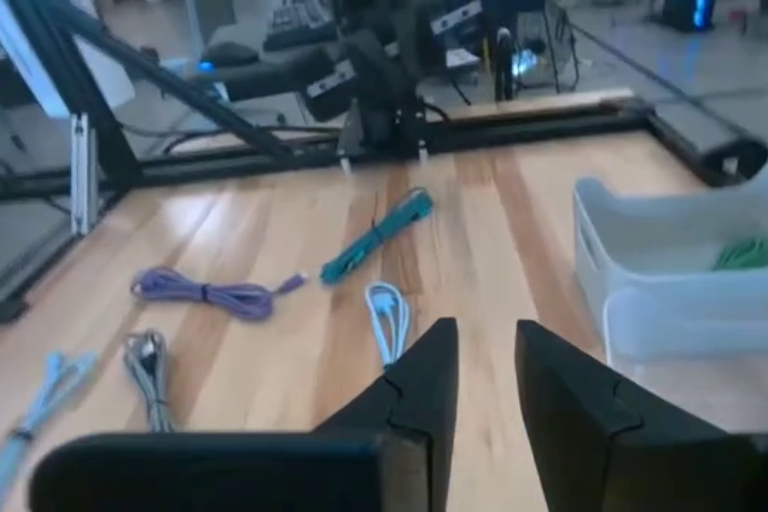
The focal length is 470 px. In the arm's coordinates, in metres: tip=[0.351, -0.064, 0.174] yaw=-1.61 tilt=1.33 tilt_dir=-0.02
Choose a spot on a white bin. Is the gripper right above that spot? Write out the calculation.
White bin: pixel (652, 241)
Where the gripper would land: below the image
Offset right in the image ≈ 0.160 m
Offset up in the image ≈ 0.266 m
Image right, in the arm's axes = (cos(yaw), sin(yaw)) = (cos(-1.61), sin(-1.61)) = (-0.039, -0.999)
Image up, in the arm's axes = (-sin(yaw), cos(yaw)) = (0.999, -0.039)
Move = offset right × image right + offset up × image up = 0.160 × (-0.039, -0.999) + 0.266 × (0.999, -0.039) = (0.259, -0.170) m
Goal = tip + move = (0.351, -0.064) + (0.259, -0.170) = (0.610, -0.234) m
Distance to move = √(0.259² + (-0.170)²) = 0.310 m
Lined up (within 0.02 m)? 0.310 ≥ 0.02, so no
